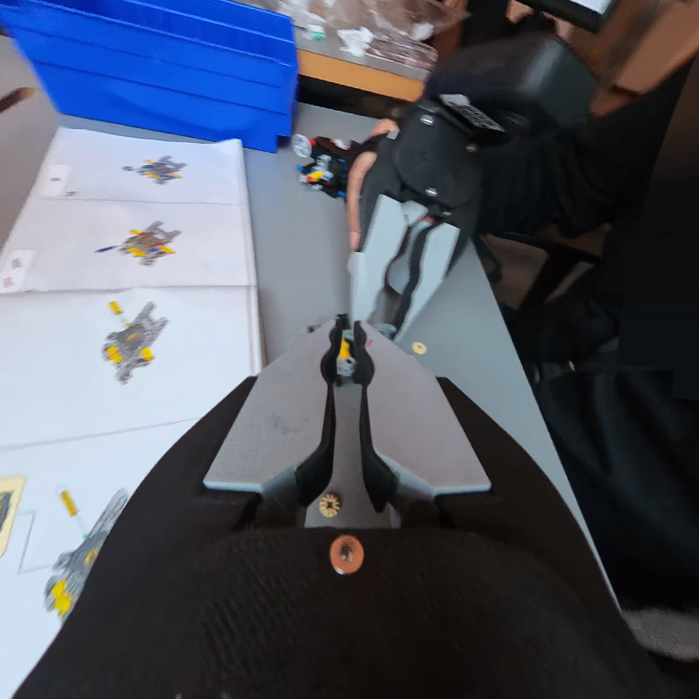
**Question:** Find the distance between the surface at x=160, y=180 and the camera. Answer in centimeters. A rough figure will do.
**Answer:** approx. 33 centimeters

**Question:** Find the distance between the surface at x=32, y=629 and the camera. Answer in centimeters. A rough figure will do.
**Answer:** approx. 13 centimeters

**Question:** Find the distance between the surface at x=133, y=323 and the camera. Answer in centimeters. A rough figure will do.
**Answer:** approx. 22 centimeters

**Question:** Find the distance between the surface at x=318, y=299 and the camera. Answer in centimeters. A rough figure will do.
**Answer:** approx. 28 centimeters

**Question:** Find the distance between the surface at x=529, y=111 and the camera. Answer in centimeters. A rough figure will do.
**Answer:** approx. 13 centimeters

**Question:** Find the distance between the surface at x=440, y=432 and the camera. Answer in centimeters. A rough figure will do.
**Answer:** approx. 8 centimeters

